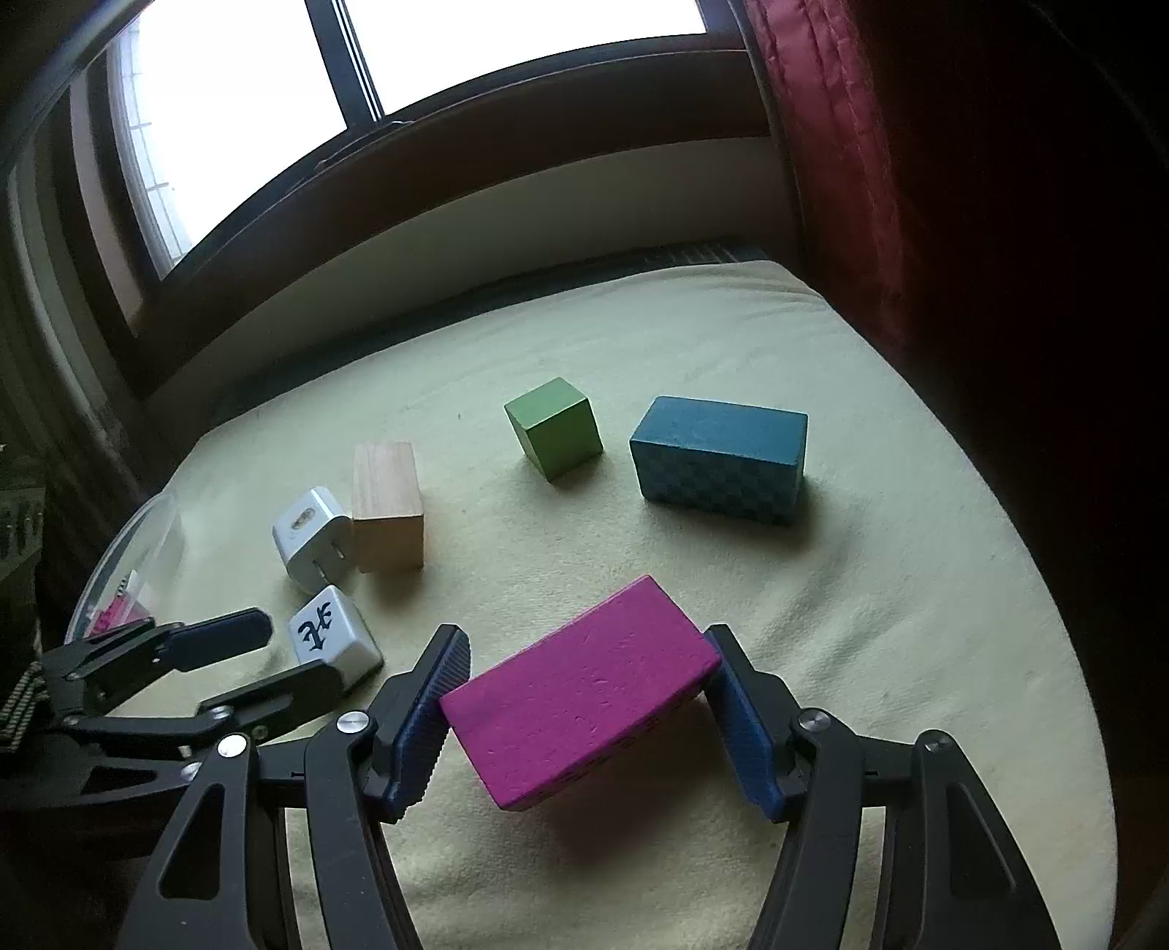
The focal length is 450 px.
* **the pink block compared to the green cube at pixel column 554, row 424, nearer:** the pink block
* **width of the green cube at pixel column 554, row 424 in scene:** 2.8cm
